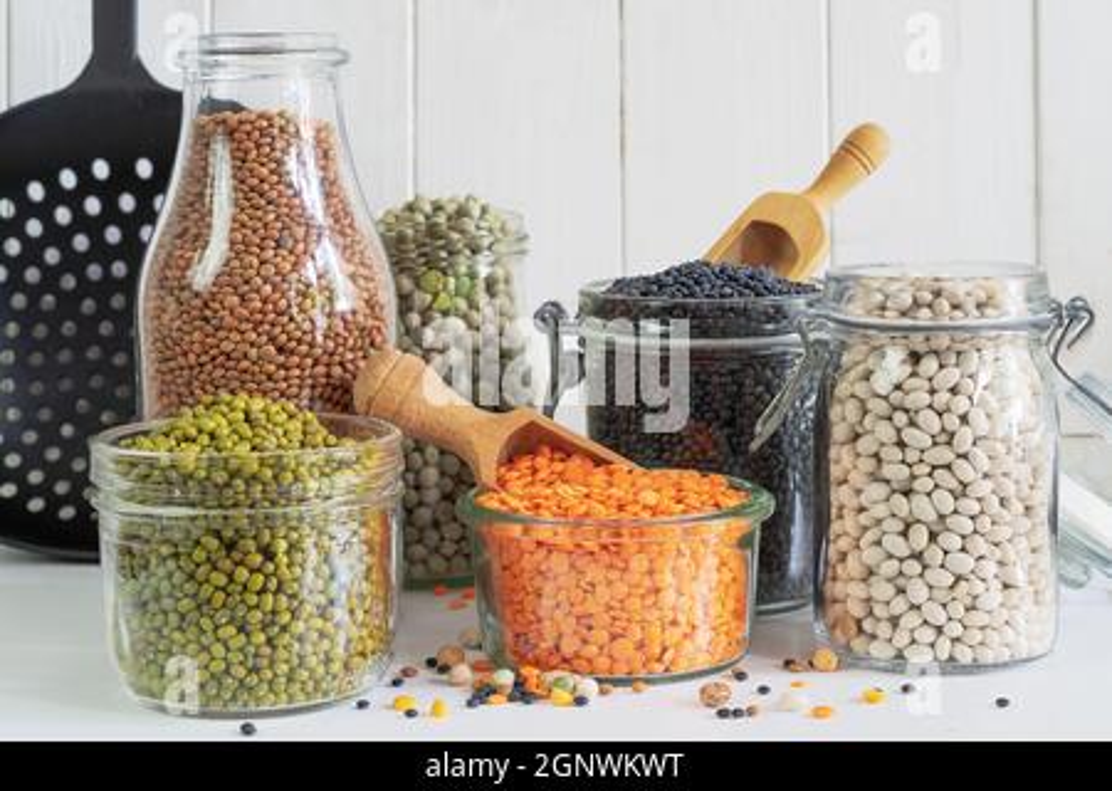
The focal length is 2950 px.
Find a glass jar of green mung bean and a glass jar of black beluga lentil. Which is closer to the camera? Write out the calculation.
Glass jar of green mung bean: at (248, 559), depth ≈ 87.3 cm
Glass jar of black beluga lentil: at (703, 391), depth ≈ 97.1 cm
Compare the depths: 87.3 < 97.1
Closer to the camera: glass jar of green mung bean
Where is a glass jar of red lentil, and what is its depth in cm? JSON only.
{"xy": [263, 233], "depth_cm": 96.5}
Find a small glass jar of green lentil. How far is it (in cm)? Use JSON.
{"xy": [453, 344], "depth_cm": 102.5}
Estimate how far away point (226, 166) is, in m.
0.971
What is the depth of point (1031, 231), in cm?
117.0
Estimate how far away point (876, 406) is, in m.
0.912
